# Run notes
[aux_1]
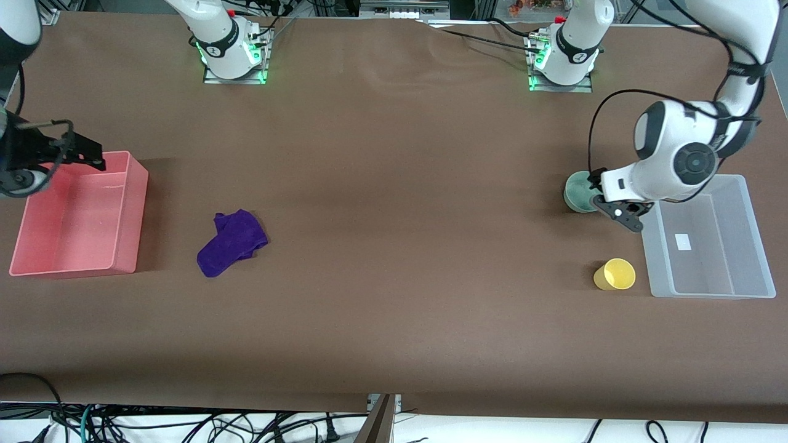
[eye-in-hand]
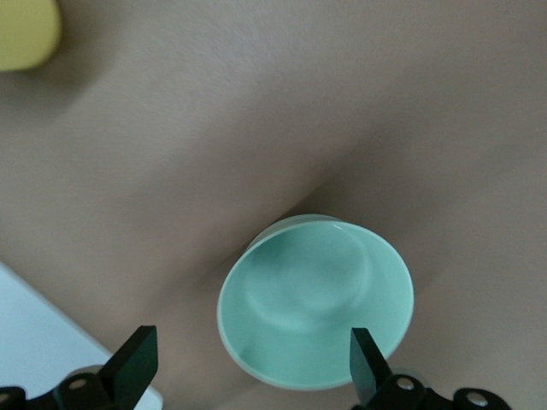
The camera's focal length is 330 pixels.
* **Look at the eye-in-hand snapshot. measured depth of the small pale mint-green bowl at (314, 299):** 240 millimetres.
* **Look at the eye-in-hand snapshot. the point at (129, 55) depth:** 183 millimetres.
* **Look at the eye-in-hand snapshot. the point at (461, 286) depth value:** 246 millimetres.
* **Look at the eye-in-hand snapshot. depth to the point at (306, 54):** 187 millimetres.
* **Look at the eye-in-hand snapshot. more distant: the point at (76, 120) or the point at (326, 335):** The point at (326, 335).
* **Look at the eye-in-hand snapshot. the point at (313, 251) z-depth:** 229 millimetres.
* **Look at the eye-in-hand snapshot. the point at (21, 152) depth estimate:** 197 millimetres.
